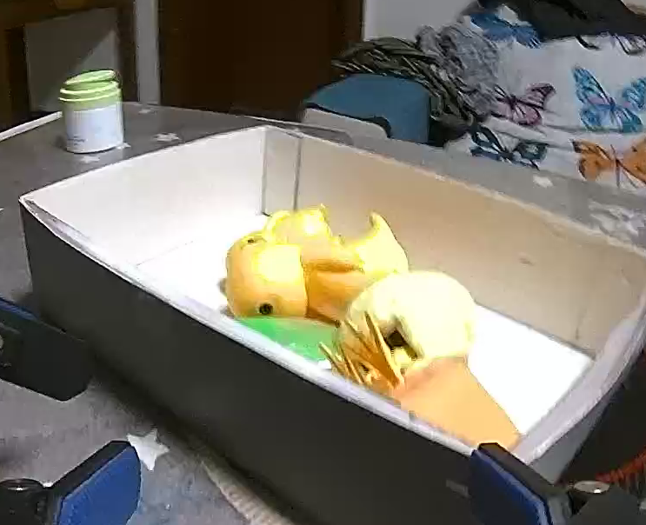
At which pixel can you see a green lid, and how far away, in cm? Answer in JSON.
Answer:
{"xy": [90, 87], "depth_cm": 59.6}

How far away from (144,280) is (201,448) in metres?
0.076

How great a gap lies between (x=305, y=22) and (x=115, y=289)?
2.311 m

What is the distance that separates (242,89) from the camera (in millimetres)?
2612

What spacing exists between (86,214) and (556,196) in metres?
0.397

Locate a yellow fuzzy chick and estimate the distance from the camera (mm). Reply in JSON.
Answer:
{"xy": [417, 316], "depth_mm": 263}

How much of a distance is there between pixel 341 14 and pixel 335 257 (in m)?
2.099

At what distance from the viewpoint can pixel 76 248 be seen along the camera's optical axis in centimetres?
27.3

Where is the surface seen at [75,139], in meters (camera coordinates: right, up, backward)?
(-0.249, 0.126, -0.613)

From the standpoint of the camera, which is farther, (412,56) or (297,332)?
(412,56)

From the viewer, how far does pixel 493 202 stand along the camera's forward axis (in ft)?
1.146

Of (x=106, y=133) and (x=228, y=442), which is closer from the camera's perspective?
(x=228, y=442)

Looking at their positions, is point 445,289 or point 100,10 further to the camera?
point 100,10

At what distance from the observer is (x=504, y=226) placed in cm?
34.8

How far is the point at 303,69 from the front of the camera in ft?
8.071

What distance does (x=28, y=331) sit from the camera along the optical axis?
16.0 centimetres

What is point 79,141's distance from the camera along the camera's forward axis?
0.612m

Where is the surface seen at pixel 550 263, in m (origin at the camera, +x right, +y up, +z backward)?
(0.123, 0.000, -0.335)

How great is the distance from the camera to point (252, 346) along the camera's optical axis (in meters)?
0.212
